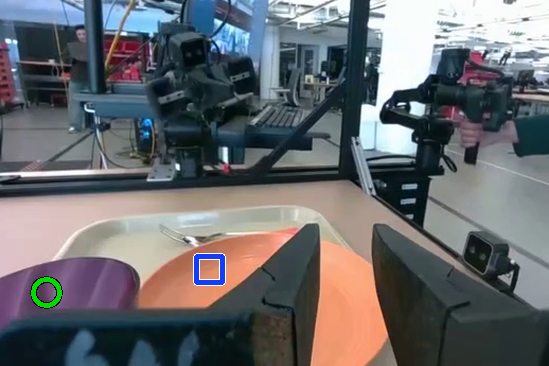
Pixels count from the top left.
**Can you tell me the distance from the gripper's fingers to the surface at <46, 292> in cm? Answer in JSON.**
{"estimate_cm": 21.1}

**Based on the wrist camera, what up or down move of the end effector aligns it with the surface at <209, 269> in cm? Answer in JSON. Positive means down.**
{"down_cm": 18.2}

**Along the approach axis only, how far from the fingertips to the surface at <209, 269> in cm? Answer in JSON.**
{"estimate_cm": 24.3}

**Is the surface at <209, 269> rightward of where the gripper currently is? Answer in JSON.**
{"estimate": false}

